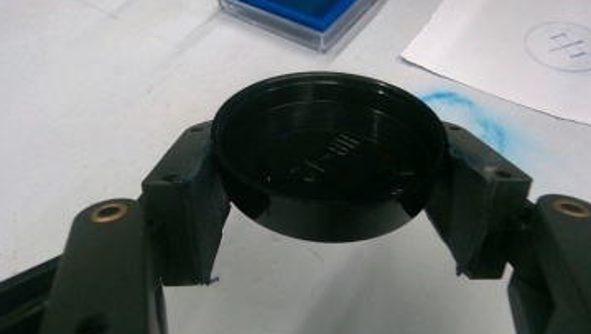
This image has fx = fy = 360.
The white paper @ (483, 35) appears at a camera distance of 19.8 centimeters.
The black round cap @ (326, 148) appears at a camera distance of 9.2 centimeters.
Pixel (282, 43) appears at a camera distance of 21.6 centimeters.
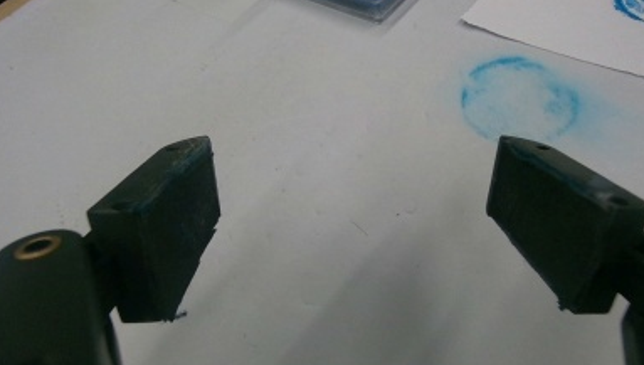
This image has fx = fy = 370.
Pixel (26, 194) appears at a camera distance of 19.8 centimeters.
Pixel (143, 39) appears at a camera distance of 24.9 centimeters.
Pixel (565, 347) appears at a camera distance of 10.5 centimeters.
